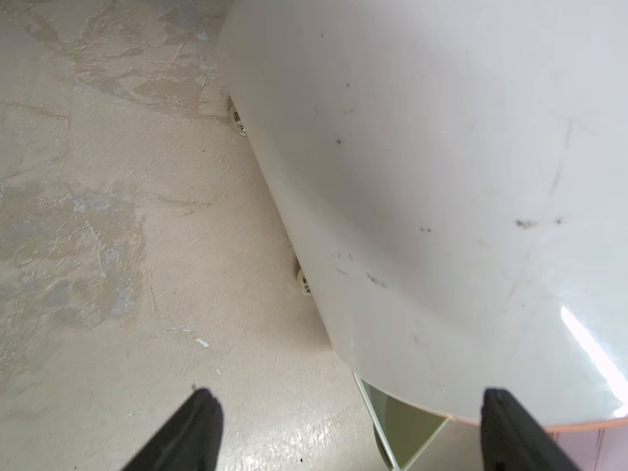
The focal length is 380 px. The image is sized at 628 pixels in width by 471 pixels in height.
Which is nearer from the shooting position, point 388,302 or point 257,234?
point 388,302

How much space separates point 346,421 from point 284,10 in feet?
0.977

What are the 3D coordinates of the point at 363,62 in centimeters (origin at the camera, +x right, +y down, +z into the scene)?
(1.5, -4.8, 10.7)

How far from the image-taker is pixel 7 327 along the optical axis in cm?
23.2

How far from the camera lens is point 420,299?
0.422ft

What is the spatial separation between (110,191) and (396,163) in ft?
0.663

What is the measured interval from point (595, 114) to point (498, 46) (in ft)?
0.101

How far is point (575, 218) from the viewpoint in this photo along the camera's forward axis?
0.319 ft

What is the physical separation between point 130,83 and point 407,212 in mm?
216

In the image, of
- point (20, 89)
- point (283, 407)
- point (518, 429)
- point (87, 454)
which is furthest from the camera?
point (283, 407)

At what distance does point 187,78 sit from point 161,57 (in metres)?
0.020

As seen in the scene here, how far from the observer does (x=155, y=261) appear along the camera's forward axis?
262mm

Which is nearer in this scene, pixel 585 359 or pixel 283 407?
pixel 585 359

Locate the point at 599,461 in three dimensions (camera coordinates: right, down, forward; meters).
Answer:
(0.350, 0.256, 0.458)

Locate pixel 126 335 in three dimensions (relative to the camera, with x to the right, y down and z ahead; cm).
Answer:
(-11.3, 5.5, 25.6)

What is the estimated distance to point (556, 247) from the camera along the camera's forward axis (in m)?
0.101

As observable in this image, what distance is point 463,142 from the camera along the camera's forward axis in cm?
10.1

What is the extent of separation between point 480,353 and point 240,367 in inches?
7.95

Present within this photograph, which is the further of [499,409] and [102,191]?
[102,191]

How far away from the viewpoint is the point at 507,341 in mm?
115

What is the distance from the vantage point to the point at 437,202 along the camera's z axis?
0.111m

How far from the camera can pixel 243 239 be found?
28.6cm

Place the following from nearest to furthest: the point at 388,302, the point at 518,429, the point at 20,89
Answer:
the point at 518,429
the point at 388,302
the point at 20,89
